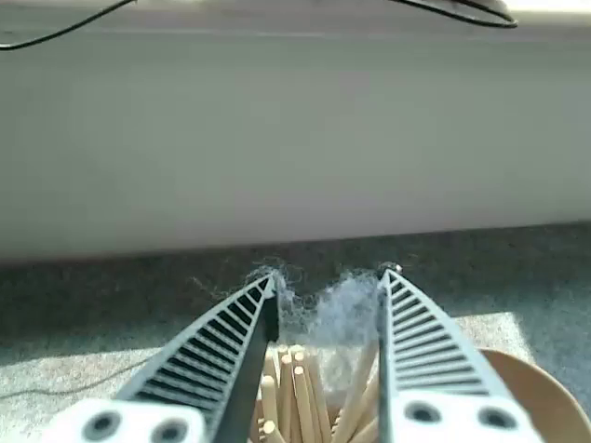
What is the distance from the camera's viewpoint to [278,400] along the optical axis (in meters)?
0.178

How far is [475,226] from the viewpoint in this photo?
50.1 centimetres

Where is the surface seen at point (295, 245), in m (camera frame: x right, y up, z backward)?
(0.000, -0.026, -0.465)

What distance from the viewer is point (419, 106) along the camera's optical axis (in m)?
0.357

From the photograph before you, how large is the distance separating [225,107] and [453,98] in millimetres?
190

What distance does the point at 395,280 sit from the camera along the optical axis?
125 millimetres

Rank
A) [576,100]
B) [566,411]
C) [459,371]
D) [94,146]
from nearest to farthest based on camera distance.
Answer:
[459,371], [566,411], [94,146], [576,100]

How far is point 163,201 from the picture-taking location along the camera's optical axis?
394mm

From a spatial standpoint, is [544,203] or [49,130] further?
[544,203]

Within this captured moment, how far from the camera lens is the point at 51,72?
0.288 metres

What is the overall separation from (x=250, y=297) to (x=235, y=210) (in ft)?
0.990

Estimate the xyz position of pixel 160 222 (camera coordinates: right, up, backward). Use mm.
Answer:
(-133, -1, -414)

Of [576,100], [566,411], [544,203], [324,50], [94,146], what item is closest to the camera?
[566,411]

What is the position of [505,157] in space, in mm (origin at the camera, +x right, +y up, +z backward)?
(210, 64, -421)

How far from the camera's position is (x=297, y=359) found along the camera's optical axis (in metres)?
0.176

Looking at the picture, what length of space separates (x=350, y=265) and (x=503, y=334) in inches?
6.31

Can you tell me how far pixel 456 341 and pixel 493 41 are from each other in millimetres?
292

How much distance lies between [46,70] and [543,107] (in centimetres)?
40.2

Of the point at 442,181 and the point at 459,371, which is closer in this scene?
the point at 459,371

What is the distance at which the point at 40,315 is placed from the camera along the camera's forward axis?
1.261ft

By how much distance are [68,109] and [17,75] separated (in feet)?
0.122

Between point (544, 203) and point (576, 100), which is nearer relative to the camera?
point (576, 100)

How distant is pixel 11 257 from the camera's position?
0.416 meters
